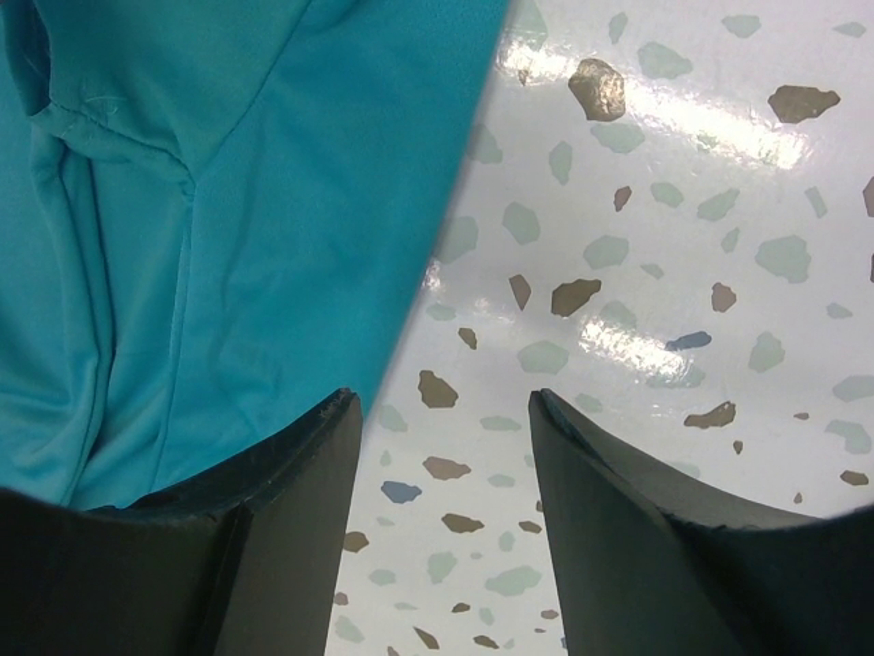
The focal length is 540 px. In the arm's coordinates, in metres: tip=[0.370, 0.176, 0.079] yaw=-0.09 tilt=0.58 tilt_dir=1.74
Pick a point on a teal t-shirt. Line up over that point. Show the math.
Teal t-shirt: at (228, 171)
Where the gripper would land: (473, 328)
Error right in the image ≈ -0.086 m
Error up in the image ≈ 0.061 m
Image right, in the arm's axes = (cos(yaw), sin(yaw)) = (cos(-0.09), sin(-0.09)) = (0.996, -0.090)
Image up, in the arm's axes = (-sin(yaw), cos(yaw)) = (0.090, 0.996)
Move = error right × image right + error up × image up = -0.086 × (0.996, -0.090) + 0.061 × (0.090, 0.996) = (-0.080, 0.068) m
New position = tip + move = (0.370, 0.176) + (-0.080, 0.068) = (0.290, 0.244) m
Length of the move = √((-0.080)² + 0.068²) = 0.105 m
Lined up already (within 0.02 m)? 0.105 ≥ 0.02, so no
